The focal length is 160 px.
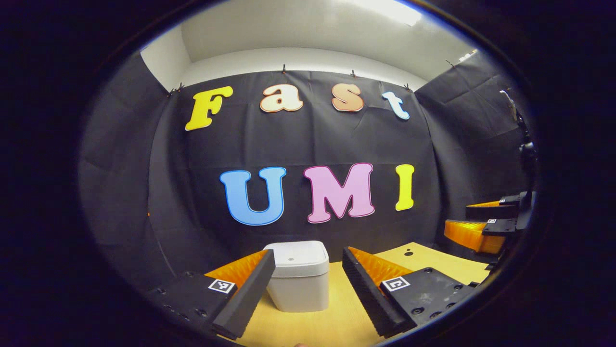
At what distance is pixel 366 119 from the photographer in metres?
0.790

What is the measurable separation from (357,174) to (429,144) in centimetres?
66.1

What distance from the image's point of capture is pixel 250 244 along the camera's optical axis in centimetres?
70.8

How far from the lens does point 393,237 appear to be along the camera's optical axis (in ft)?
2.602

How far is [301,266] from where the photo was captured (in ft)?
1.072

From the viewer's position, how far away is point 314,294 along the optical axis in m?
0.324

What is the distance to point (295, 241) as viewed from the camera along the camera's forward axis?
2.406 feet

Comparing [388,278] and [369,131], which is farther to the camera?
[369,131]

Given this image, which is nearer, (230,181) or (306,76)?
(230,181)

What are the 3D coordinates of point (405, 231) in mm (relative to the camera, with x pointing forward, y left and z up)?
(794, -623, -381)

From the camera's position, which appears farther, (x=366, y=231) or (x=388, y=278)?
(x=366, y=231)

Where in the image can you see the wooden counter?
(433, 260)

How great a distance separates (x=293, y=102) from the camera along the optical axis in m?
0.763

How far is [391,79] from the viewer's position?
2.840 ft

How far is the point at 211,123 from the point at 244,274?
89.3cm

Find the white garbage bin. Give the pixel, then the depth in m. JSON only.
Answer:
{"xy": [300, 282], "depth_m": 0.325}

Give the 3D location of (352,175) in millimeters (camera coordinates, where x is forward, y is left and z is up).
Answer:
(750, -224, 18)

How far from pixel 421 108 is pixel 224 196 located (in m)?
1.518

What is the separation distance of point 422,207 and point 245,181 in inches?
42.43
